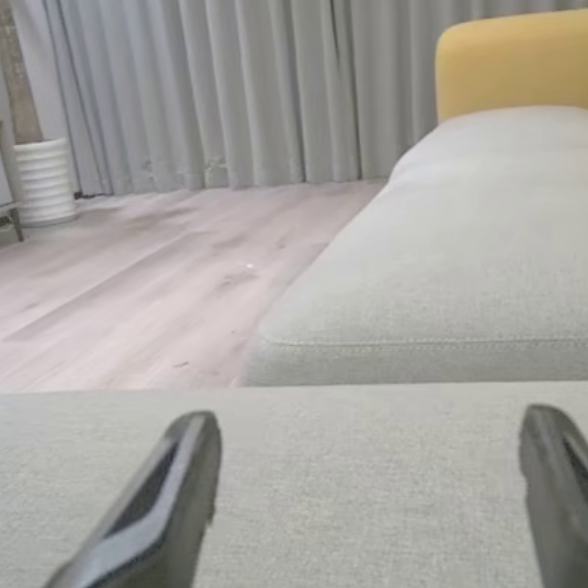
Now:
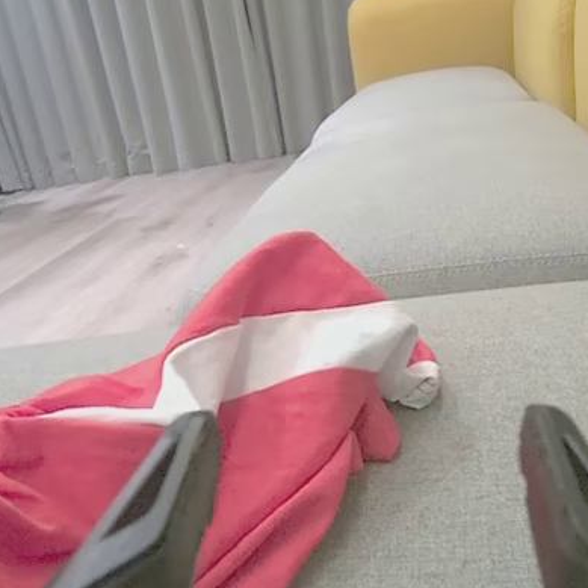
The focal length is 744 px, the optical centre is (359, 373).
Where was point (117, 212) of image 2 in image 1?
[191, 225]
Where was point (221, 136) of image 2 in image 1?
[299, 156]
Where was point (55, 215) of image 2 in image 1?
[131, 223]
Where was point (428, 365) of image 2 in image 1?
hidden
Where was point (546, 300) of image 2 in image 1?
out of view
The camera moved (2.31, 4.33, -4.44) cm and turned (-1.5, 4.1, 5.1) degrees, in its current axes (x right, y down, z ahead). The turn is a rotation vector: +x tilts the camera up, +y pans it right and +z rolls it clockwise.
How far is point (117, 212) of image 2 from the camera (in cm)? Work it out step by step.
Same point in image 1: (191, 225)
Lens distortion: small
Without the rotation = (191, 225) rotated by (1.5, -4.1, -5.1) degrees = (119, 220)
Parallax in y = 220 - 212 = 8 px, too small to triangulate
Depth by eye ~ 316.4 cm
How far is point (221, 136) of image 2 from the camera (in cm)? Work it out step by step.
Same point in image 1: (299, 156)
Lens distortion: small
Without the rotation = (299, 156) rotated by (1.5, -4.1, -5.1) degrees = (224, 141)
Parallax in y = 141 - 136 = 5 px, too small to triangulate
Depth by eye ~ 395.5 cm
